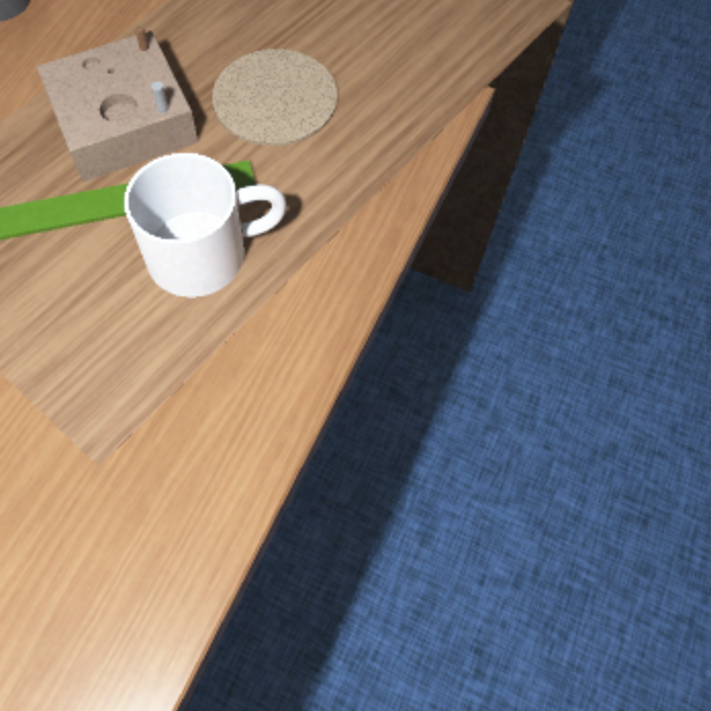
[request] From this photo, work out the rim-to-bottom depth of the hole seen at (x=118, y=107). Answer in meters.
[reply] 0.010 metres.
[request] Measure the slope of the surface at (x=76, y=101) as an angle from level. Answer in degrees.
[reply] 0 degrees.
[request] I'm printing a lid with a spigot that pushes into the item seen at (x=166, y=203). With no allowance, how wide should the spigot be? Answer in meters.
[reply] 0.067 metres.
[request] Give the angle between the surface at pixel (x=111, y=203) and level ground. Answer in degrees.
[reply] 1 degree.
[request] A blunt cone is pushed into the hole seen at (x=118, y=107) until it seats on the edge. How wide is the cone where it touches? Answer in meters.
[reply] 0.028 metres.
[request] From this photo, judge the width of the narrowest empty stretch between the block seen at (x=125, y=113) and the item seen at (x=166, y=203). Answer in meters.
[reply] 0.061 metres.
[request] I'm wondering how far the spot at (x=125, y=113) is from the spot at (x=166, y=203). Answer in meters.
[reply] 0.091 metres.
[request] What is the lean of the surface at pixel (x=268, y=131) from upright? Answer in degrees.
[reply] 88 degrees.
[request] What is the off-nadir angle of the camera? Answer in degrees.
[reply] 25 degrees.
